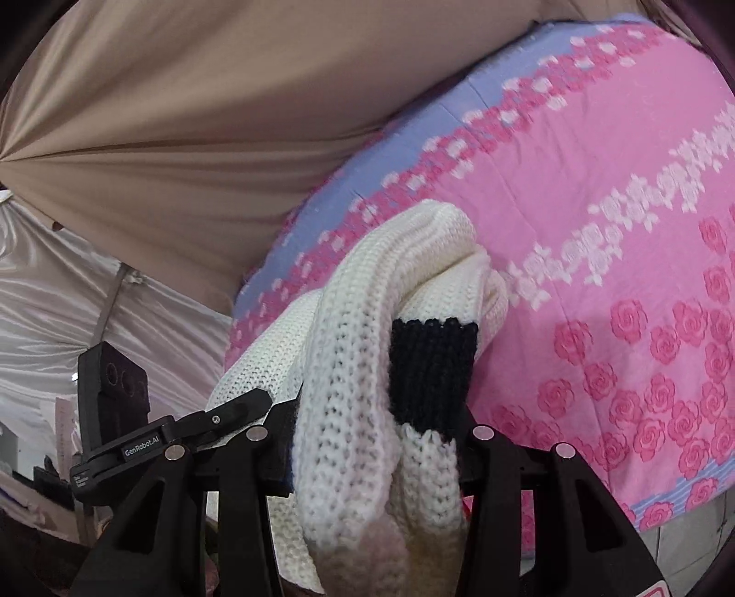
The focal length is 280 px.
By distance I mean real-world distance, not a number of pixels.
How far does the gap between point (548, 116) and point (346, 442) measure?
0.437 m

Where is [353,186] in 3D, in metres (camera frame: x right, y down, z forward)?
(-0.034, -0.263, 0.573)

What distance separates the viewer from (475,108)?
0.374 meters

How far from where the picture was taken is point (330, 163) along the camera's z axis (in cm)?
68.1

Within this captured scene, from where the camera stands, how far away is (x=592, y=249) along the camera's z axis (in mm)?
202

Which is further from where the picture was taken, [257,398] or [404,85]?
[404,85]

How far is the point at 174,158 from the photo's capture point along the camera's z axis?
50.6 centimetres

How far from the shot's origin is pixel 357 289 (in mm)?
96

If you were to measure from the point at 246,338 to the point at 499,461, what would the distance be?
780mm

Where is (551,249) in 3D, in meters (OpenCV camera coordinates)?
(0.181, -0.059, 0.236)

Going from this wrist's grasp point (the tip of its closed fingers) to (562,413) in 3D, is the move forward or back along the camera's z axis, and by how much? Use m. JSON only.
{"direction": "forward", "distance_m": 0.056}

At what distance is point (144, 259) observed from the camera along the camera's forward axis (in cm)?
68.4

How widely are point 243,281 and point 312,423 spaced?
99.4 cm

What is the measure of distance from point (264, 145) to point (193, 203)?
282mm

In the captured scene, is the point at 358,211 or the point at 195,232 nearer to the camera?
the point at 358,211

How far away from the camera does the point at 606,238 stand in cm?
19.2

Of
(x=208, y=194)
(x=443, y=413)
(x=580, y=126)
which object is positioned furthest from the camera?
(x=208, y=194)

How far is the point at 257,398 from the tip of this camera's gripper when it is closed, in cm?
8.0

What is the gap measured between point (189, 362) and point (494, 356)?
871 millimetres

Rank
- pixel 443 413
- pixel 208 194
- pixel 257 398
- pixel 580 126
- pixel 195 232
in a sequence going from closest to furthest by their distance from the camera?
pixel 443 413 < pixel 257 398 < pixel 580 126 < pixel 208 194 < pixel 195 232

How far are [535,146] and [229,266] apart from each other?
94.9cm

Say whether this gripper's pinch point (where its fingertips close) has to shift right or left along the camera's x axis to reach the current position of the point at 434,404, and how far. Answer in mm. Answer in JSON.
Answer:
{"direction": "right", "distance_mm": 19}

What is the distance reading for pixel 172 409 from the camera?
662 mm

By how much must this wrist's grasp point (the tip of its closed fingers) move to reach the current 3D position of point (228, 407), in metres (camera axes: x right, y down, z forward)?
(-0.086, 0.023, 0.023)

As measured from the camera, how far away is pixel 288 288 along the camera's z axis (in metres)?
0.641

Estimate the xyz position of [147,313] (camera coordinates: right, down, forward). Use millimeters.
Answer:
(-705, 15, 706)

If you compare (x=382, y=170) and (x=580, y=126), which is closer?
(x=580, y=126)
